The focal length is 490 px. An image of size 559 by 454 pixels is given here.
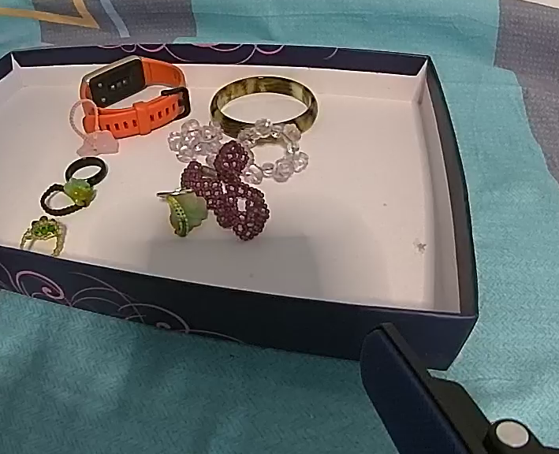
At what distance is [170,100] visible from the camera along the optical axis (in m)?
0.262

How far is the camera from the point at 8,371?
0.506 feet

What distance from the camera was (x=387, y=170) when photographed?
23.8 cm

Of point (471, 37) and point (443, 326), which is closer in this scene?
point (443, 326)

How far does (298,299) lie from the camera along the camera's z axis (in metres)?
0.145

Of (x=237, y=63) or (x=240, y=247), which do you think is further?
(x=237, y=63)

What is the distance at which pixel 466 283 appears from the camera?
0.154 metres

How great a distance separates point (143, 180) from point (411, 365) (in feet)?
0.574

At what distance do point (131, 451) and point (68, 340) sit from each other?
0.054 meters

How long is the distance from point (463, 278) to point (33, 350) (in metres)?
0.159

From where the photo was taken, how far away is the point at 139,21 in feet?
1.274

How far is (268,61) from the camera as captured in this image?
0.938ft

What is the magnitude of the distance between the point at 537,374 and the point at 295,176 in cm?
14.3

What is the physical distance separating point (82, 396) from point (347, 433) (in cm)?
9.0

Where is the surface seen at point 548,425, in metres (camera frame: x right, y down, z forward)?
(0.097, 0.067, 0.140)

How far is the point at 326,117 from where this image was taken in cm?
27.2

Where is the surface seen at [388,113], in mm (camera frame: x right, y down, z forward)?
(66, -65, 276)

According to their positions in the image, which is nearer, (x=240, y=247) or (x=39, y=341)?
(x=39, y=341)

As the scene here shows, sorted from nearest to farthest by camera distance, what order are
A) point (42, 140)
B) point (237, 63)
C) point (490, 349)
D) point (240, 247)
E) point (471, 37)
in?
point (490, 349) → point (240, 247) → point (42, 140) → point (237, 63) → point (471, 37)

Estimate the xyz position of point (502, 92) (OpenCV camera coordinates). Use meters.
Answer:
(0.149, -0.082, 0.283)

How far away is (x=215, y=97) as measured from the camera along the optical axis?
0.275m

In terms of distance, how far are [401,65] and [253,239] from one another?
0.149 m

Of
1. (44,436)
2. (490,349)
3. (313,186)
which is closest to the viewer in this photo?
(44,436)
